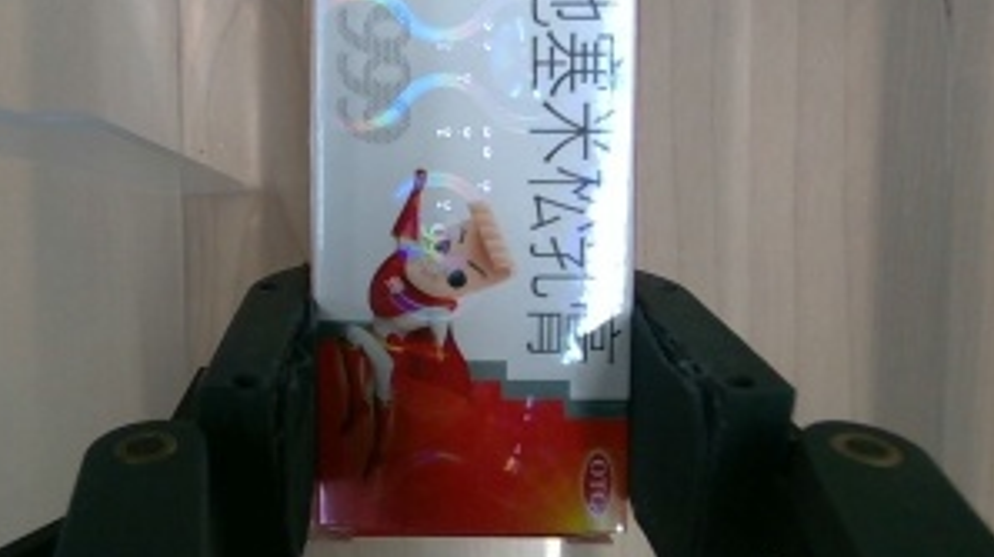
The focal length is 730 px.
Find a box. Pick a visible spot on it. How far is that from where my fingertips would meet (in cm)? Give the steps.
Where the fingertips would meet: pixel (456, 318), depth ≈ 11.2 cm
Box: pixel (478, 128), depth ≈ 8.9 cm
Forward = object depth − fingertip depth = 8.9 − 11.2 = -2.3 cm
Right of the fingertips ≈ 0.1 cm
Down from the fingertips ≈ -2.5 cm
Distance = √(forward² + right² + down²) = √((-2.3)² + 0.1² + (-2.5)²) = 3.4 cm
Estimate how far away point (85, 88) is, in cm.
16.2
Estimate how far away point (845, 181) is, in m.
0.164
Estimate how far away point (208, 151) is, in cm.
16.3
